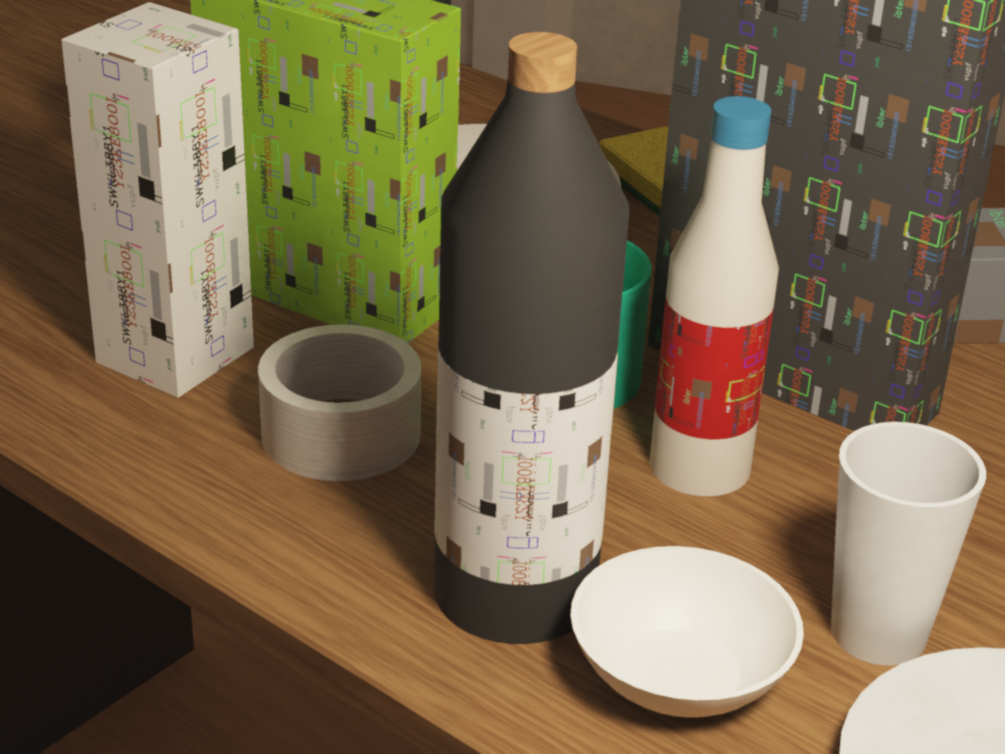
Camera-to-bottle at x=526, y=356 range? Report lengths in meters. around 0.82 m
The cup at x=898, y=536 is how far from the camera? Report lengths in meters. around 0.85 m
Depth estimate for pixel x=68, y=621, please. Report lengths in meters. around 2.08 m
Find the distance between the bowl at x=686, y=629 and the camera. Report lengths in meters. around 0.92 m
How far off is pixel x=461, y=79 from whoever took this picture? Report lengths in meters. around 1.51 m
